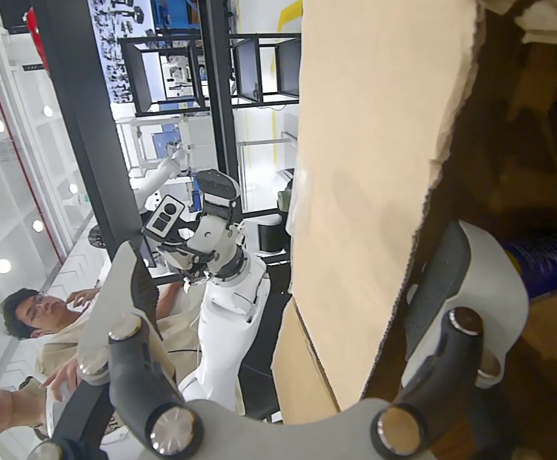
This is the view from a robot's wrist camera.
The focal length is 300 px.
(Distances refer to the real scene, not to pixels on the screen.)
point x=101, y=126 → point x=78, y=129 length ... 13.7 centimetres
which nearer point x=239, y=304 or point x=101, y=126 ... point x=239, y=304
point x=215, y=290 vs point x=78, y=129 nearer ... point x=215, y=290
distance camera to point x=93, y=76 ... 78.5 centimetres
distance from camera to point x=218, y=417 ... 6.7 centimetres
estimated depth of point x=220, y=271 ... 49.8 centimetres
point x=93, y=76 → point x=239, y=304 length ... 71.6 centimetres
